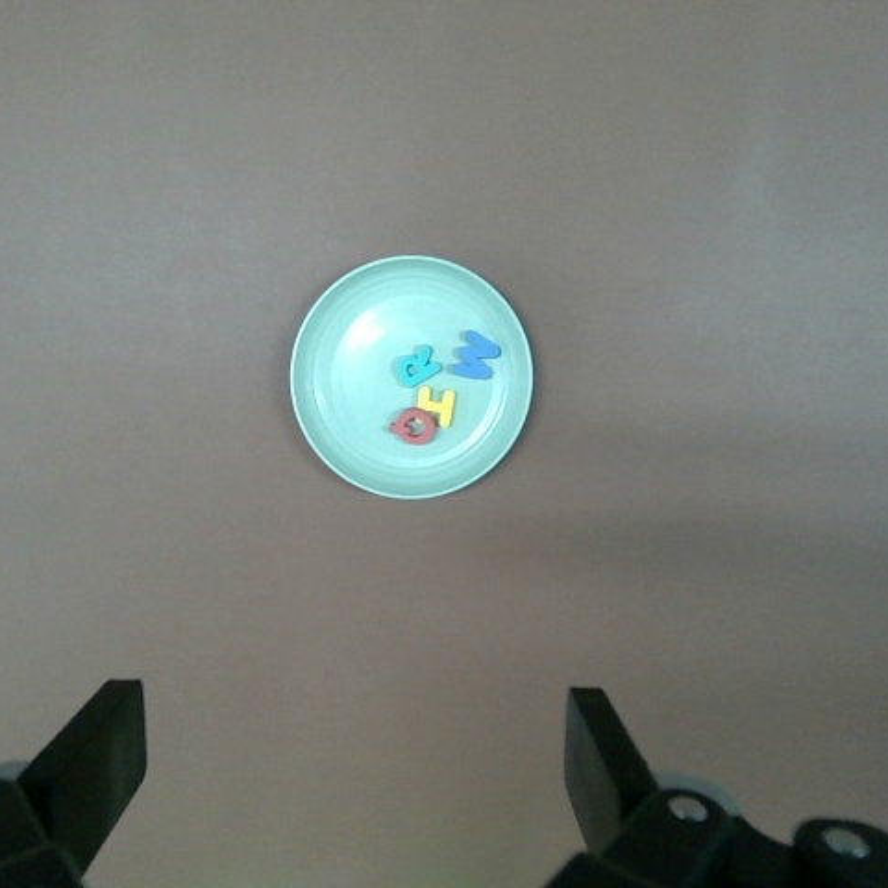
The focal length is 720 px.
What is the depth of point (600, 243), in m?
0.59
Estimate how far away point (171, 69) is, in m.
0.58
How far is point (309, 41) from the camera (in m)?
0.57
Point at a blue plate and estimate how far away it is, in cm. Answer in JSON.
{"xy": [409, 332], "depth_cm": 60.3}
